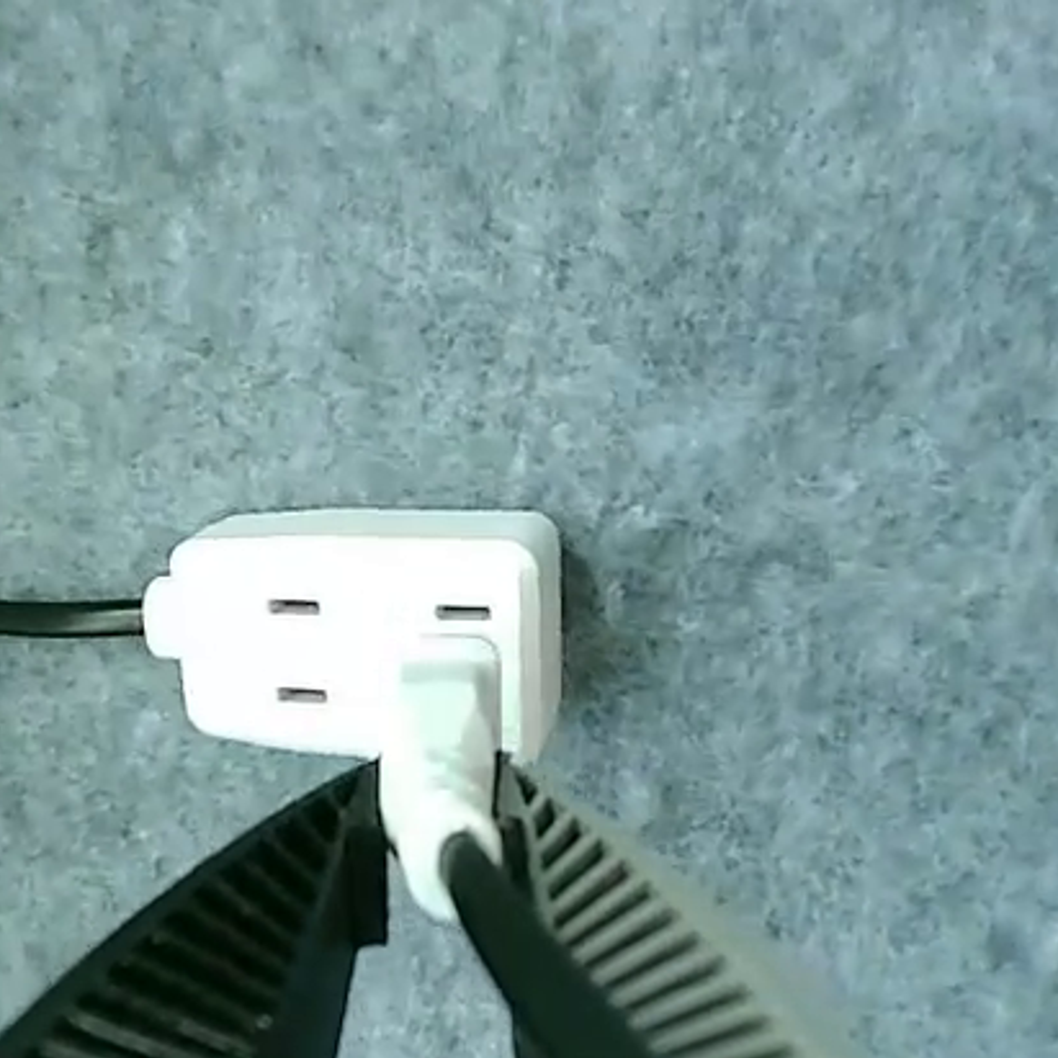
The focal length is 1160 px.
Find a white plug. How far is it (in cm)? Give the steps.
Location: (446, 729)
Edges: (379, 778), (495, 778)
Apparent size = 495 - 379 = 116 px
Real size ≈ 1.3 cm
Distance from the camera = focal length × real size / apparent size = 1160 × 1.3 / 116 = 13.0 cm
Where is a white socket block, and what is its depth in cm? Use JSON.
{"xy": [333, 621], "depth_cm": 14.8}
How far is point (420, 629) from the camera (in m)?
0.146
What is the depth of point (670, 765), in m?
0.164
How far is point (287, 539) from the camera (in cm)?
14.9
